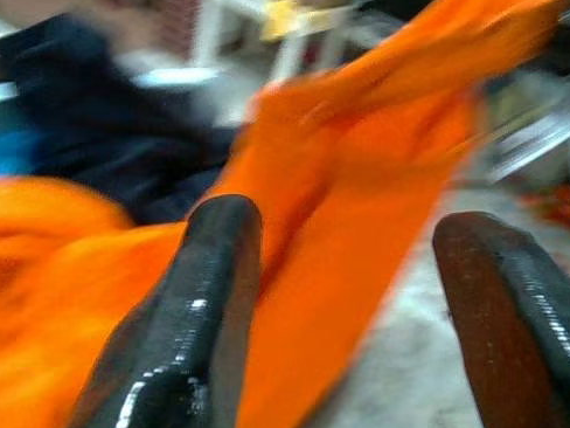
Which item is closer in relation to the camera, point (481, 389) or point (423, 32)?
point (481, 389)

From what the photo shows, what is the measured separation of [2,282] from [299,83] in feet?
0.58

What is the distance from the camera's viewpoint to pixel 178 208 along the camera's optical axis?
14.50 inches

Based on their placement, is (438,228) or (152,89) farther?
(152,89)

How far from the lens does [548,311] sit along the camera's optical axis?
2.41 inches

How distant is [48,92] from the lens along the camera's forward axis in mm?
360

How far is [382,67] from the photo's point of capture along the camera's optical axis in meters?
0.20

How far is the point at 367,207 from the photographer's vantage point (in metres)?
0.21

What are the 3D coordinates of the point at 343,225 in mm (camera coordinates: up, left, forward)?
(-5, -27, 213)

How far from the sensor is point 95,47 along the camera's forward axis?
347mm

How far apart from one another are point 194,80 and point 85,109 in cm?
19.0

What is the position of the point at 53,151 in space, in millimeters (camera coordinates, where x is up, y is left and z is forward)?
(48, 178, 382)

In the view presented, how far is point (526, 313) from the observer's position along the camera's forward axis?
0.205 feet

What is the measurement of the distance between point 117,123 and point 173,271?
1.073ft

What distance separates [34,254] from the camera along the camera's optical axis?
263mm

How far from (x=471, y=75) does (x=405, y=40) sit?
3.4 centimetres

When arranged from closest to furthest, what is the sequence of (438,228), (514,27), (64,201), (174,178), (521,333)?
(521,333), (438,228), (514,27), (64,201), (174,178)

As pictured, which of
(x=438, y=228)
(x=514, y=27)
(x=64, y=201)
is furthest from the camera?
(x=64, y=201)

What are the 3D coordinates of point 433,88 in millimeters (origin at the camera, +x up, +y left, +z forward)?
(55, -65, 203)

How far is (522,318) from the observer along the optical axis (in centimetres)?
6.3

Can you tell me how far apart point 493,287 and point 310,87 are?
0.454 feet

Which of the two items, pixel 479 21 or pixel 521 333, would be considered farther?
pixel 479 21

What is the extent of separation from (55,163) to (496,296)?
37.3 cm
